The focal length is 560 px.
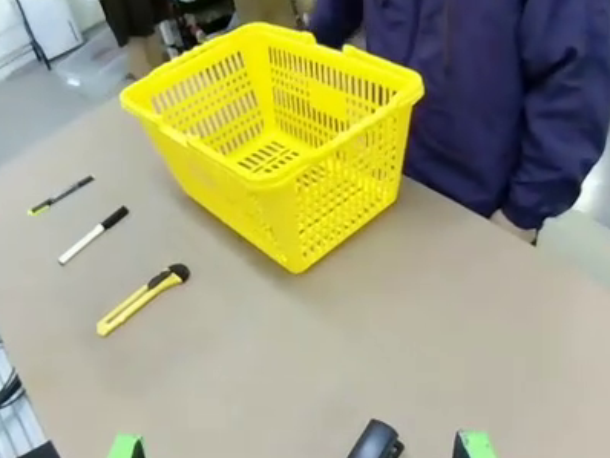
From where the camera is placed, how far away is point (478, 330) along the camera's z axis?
1.950 ft

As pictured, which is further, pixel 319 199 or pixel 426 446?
pixel 319 199

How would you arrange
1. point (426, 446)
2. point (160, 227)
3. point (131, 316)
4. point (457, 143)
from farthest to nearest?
1. point (160, 227)
2. point (457, 143)
3. point (131, 316)
4. point (426, 446)

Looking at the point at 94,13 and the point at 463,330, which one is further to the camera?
the point at 94,13

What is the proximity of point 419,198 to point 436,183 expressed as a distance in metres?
0.069

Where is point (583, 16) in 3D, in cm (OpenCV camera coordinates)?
(32.7, -25.6, 56.9)

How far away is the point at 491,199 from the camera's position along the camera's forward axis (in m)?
0.779

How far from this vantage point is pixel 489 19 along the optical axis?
2.033ft

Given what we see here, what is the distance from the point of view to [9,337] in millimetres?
702

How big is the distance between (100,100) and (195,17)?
76.2 centimetres

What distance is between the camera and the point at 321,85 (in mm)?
773

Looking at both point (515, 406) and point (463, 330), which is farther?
point (463, 330)

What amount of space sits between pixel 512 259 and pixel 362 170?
21.7cm

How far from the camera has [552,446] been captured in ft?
1.578

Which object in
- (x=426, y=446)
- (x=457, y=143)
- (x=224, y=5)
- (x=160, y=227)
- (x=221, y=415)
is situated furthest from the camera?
(x=224, y=5)

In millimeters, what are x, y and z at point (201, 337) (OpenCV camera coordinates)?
(-124, 130, 650)

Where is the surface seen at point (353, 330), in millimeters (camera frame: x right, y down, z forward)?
(55, 115, 624)

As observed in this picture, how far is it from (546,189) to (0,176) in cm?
100.3

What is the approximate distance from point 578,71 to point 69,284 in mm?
742

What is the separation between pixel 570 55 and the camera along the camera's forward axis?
23.44 inches

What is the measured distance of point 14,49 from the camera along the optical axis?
3873 millimetres

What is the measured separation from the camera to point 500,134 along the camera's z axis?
2.329 feet

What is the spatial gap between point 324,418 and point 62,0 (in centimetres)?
417.8
